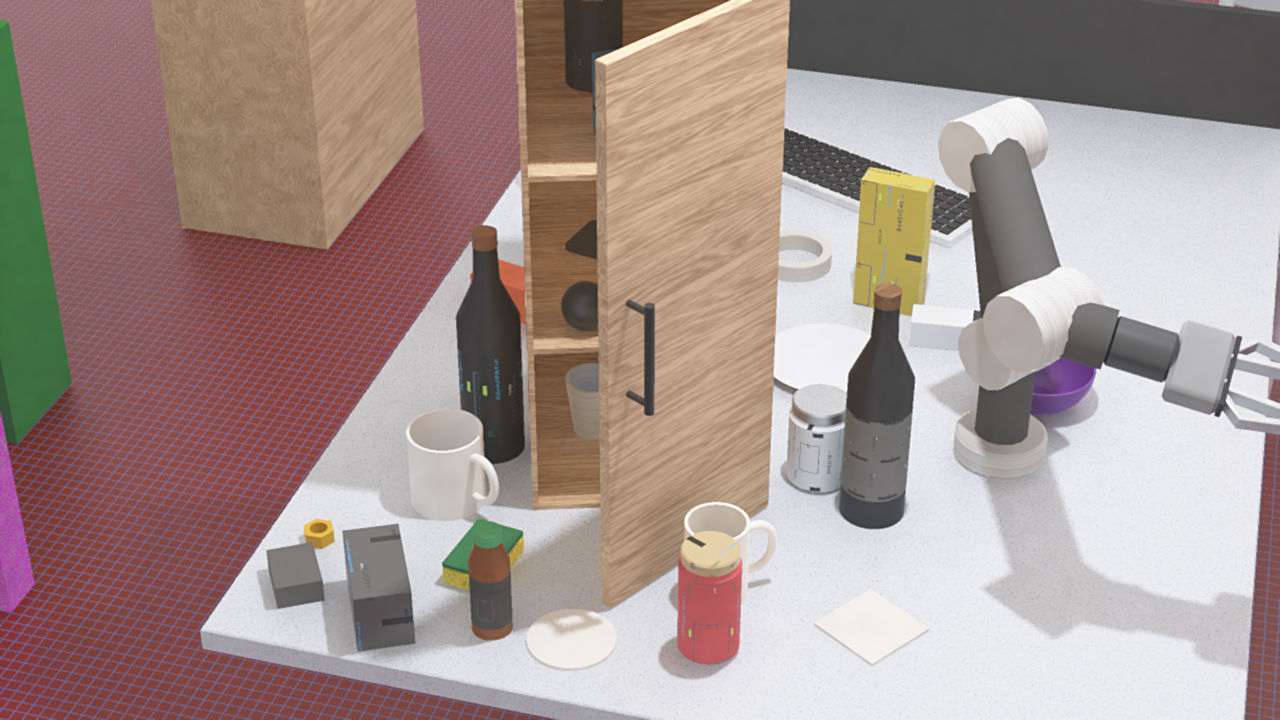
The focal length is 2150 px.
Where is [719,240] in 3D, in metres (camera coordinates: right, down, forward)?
(0.083, -0.125, 2.240)

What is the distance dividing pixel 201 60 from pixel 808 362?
6.228 feet

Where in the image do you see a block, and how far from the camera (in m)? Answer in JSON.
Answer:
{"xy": [295, 575], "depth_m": 2.368}

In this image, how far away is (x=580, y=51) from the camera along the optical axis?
7.873 feet

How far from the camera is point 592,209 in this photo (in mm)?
2638

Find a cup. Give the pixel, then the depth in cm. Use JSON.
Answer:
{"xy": [584, 399], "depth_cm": 258.0}

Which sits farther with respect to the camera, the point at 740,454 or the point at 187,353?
the point at 187,353

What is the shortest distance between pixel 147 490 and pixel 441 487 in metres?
1.38

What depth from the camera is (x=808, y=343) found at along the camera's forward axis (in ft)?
9.19

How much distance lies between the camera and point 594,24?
2378 millimetres

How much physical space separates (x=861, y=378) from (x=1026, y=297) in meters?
0.28

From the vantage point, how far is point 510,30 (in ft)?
17.28

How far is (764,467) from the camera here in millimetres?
2479

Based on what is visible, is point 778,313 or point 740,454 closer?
point 740,454

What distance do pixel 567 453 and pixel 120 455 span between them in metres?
1.45

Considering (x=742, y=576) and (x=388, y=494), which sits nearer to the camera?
(x=742, y=576)

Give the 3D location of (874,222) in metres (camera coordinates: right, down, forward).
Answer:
(0.307, -0.180, 2.815)

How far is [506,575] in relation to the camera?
7.495ft

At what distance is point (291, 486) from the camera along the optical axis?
3.71 meters
